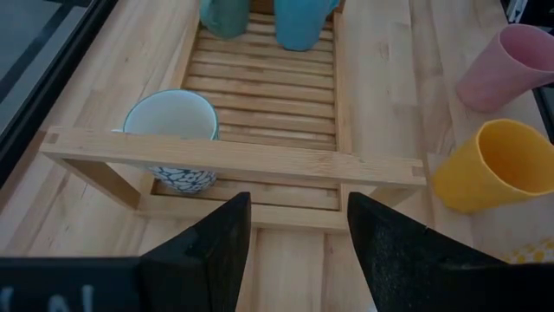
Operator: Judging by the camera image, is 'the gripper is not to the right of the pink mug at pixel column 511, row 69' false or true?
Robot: true
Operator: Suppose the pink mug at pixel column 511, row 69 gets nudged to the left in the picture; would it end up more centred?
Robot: yes
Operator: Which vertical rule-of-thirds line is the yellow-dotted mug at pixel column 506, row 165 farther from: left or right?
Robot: left
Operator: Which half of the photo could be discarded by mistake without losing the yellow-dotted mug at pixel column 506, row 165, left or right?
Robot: left
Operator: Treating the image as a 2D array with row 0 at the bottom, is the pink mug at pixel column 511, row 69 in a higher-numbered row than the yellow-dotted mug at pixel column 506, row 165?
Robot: yes
